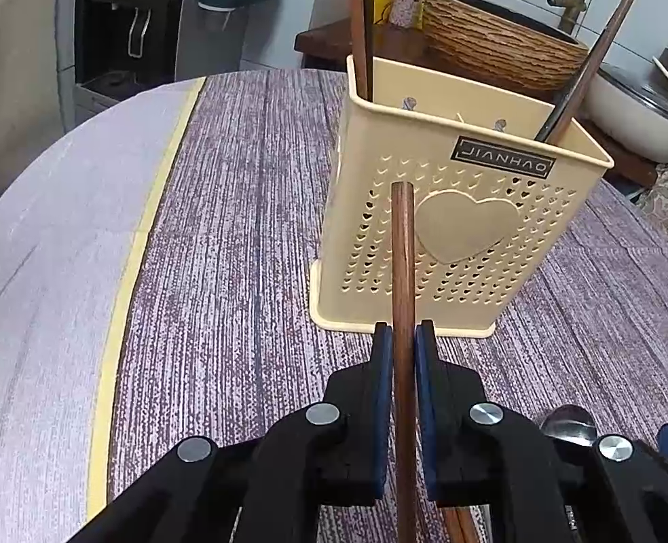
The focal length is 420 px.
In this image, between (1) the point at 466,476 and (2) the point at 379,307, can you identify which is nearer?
(1) the point at 466,476

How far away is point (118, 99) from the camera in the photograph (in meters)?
0.757

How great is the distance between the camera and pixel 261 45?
85.9 cm

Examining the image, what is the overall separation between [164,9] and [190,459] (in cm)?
77.1

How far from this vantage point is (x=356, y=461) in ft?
0.241

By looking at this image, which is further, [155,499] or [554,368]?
[554,368]

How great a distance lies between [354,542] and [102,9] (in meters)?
0.973

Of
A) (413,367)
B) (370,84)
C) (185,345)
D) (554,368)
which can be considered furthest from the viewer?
(554,368)

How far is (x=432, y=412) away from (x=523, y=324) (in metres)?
0.245

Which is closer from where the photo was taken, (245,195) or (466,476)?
(466,476)

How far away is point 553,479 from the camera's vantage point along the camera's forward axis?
0.059 meters

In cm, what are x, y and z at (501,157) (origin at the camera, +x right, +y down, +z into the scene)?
(7.6, -5.2, 17.4)

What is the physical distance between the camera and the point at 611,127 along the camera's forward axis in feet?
2.112

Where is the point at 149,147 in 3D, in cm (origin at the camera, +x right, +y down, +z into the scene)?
(-18.7, -11.5, 37.2)

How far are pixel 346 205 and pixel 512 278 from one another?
0.394 feet

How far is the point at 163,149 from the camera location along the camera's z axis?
375 millimetres

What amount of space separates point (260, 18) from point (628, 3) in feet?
2.748

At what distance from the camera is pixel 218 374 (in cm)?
23.3

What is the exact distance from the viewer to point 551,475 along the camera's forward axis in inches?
2.38

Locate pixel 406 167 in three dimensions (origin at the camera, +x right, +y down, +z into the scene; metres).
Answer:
(0.032, -0.046, 0.180)

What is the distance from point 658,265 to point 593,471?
1.578ft

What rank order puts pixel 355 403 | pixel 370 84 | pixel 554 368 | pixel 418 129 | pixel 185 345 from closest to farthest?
pixel 355 403 → pixel 418 129 → pixel 370 84 → pixel 185 345 → pixel 554 368

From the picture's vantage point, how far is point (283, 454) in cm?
7.1
